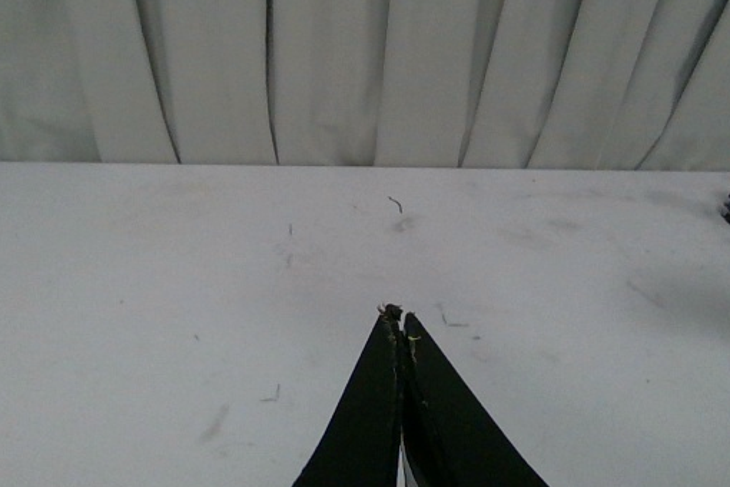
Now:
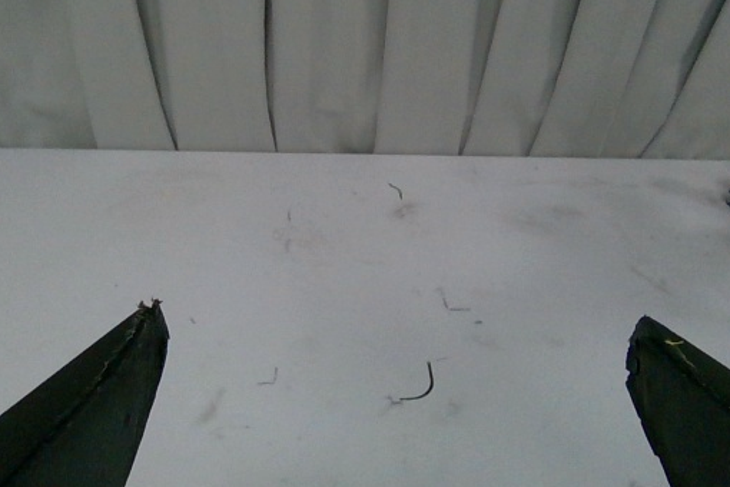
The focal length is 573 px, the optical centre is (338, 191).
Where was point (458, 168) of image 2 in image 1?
[458, 181]
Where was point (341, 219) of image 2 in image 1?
[342, 233]
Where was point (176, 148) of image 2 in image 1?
[179, 161]
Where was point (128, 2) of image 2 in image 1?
[131, 19]
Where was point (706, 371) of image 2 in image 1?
on the gripper
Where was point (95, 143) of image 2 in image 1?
[99, 157]
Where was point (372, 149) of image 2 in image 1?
[373, 162]
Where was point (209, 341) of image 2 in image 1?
[213, 358]
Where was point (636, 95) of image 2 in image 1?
[632, 108]
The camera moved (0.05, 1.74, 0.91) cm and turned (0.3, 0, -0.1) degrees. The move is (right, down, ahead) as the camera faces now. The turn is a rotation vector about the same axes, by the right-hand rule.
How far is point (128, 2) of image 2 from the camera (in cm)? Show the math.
Same point in image 1: (131, 19)
Lens distortion: small
Corrected for the turn = (131, 19) rotated by (-0.3, 0, 0.1) degrees = (132, 22)
Disparity in y = 22 - 2 = 20 px
Pixels from centre = 22 - 191 = -169 px
Depth = (focal length × move down - pixels from centre × move ahead) / disparity = (573 × 1.74 - (-169) × 0.91) / 20 = (997.02 - (-153.79)) / 20 = 1150.81 / 20 = 57.5 cm
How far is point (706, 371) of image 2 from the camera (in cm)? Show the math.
Same point in image 1: it moves with the camera, so can't triangulate
Depth ≈ 8.3 cm
